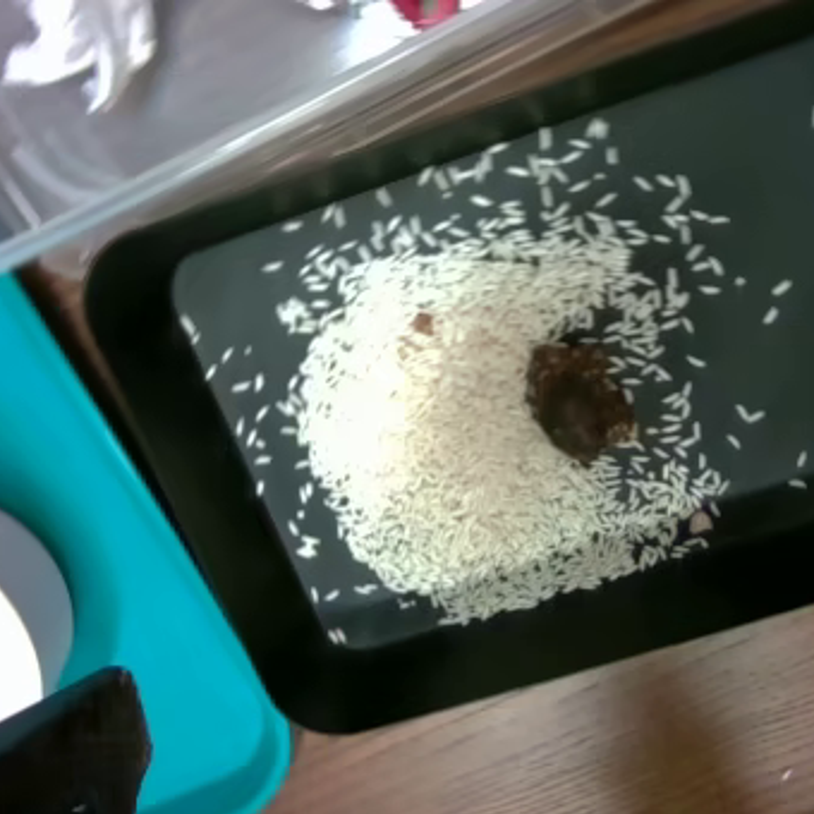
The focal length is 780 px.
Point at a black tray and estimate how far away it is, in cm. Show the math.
Pixel: (803, 559)
Endpoints: (503, 107), (681, 640)
Size in pixels = √((681 - 503)² + (640 - 107)²) = 562 px
Physical size ≈ 19.3 cm
Depth = focal length × physical size / size in pixels = 780 × 19.3 / 562 = 26.8 cm
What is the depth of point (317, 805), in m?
0.341
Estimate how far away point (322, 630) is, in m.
0.312
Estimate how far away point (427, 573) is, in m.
0.304
